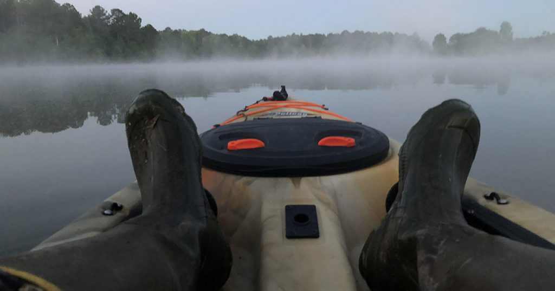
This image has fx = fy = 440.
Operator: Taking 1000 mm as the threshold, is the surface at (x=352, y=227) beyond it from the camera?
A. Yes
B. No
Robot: B. No
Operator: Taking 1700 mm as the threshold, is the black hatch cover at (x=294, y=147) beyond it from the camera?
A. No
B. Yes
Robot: A. No
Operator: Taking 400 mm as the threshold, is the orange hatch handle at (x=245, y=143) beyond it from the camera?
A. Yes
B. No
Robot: A. Yes
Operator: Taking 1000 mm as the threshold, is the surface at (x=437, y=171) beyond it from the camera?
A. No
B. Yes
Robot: A. No
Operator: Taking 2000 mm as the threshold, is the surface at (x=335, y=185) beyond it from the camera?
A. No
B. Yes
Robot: A. No
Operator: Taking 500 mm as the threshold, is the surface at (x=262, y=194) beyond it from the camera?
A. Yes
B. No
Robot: A. Yes
